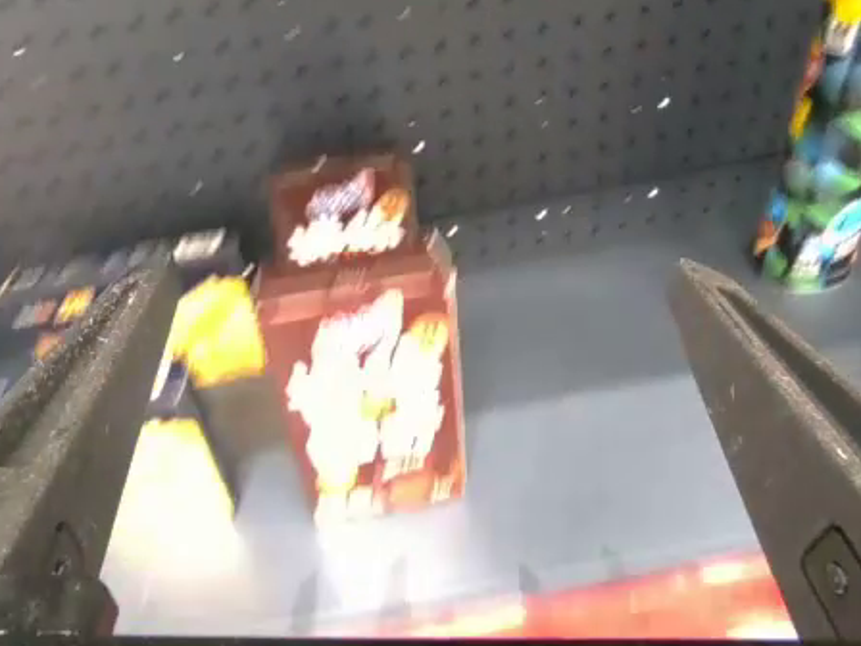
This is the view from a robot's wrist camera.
Query: Can the hand, opened 13 centimetres, get around the brown cookie box at (396, 481)?
a: Yes
b: No
Result: a
Query: What is the distance between the camera and the brown cookie box at (396, 481)?
a: 59.8 centimetres
b: 19.4 centimetres
c: 11.1 centimetres
d: 34.1 centimetres
Result: d
